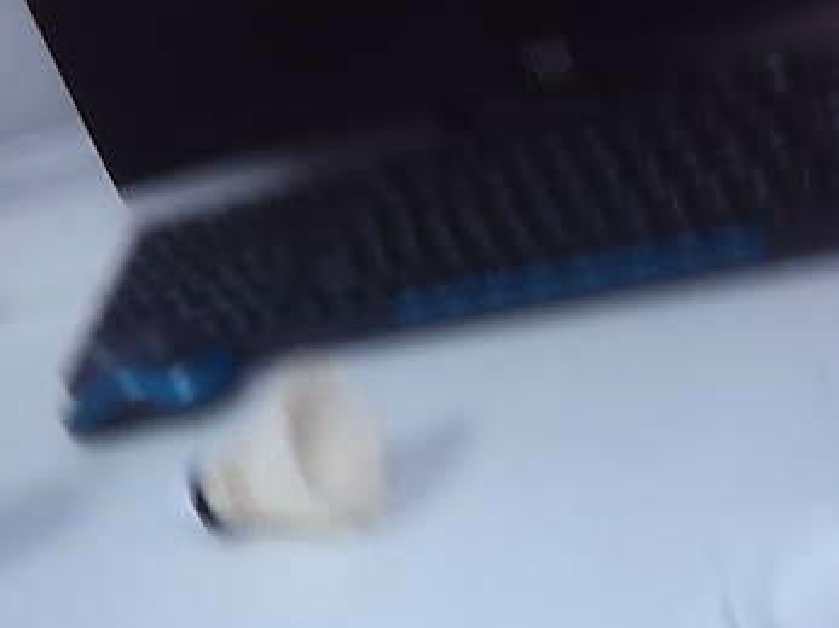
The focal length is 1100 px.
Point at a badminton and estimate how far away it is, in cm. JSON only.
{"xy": [293, 462], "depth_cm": 40.2}
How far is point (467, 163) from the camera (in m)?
0.590
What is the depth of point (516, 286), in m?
0.518
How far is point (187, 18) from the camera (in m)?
0.566
